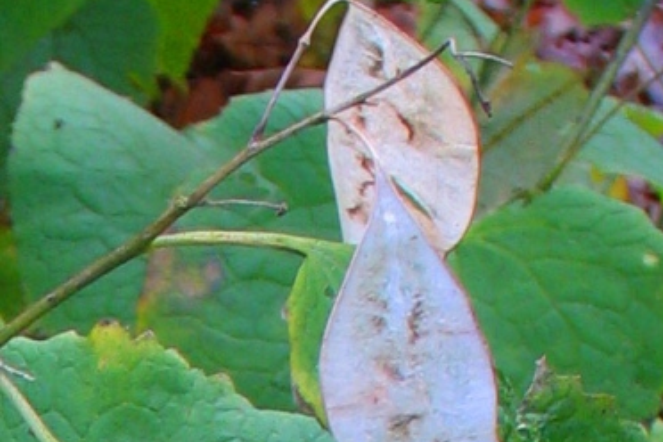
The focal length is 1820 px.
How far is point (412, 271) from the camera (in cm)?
23.8
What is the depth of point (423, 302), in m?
0.237
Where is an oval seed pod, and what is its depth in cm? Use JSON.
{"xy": [419, 416], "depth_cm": 23.6}
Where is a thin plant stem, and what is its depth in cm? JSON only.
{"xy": [241, 239], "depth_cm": 26.9}
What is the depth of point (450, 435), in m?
0.237
